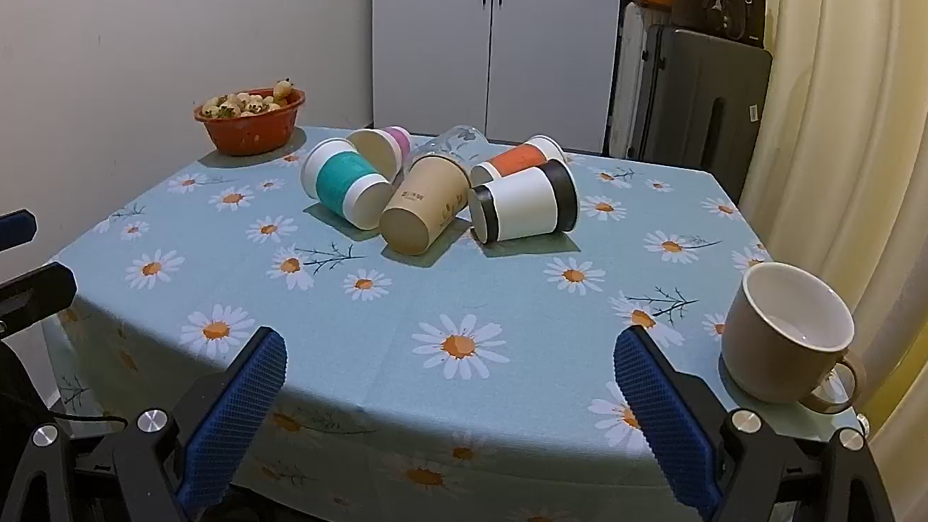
**Question:** Is a right pan the correct fix for the beige mug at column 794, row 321 being off-centre? Format: JSON
**Answer:** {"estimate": "yes"}

**Question:** Where, right or left, would the red bowl at column 250, row 134 be in a left-right mirrored copy of the picture? Format: JSON
**Answer:** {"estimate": "right"}

**Question:** If this photo were turned upside down, which would then appear higher in it: the brown paper cup at column 430, row 195 or the beige mug? Format: JSON
**Answer:** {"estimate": "the beige mug"}

**Question:** A box must be placed so both the beige mug and the teal-banded cup at column 337, row 176 are to its right in the image. Which one should it sit just beside, the teal-banded cup at column 337, row 176 or the beige mug? Format: JSON
**Answer:** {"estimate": "the teal-banded cup"}

**Question:** When painting this scene from back to front, would the teal-banded cup at column 337, row 176 be painted before the beige mug? Format: JSON
**Answer:** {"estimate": "yes"}

**Question:** If the camera's near clipping plane were pushed steadily outward, which of the teal-banded cup at column 337, row 176 or the beige mug would get clipped first? Format: JSON
**Answer:** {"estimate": "the beige mug"}

